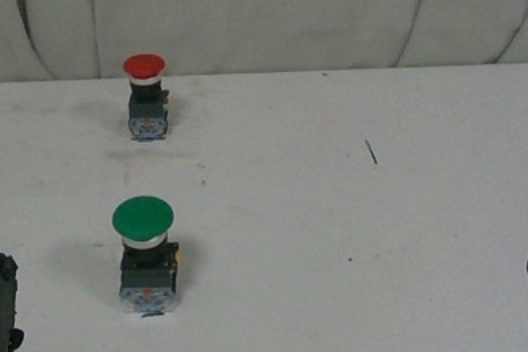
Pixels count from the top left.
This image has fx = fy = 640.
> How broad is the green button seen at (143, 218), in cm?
about 3.6 cm
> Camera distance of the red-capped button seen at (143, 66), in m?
about 0.574 m
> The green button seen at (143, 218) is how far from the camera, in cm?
about 39.3 cm
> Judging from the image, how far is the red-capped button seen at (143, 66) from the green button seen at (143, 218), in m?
about 0.211 m
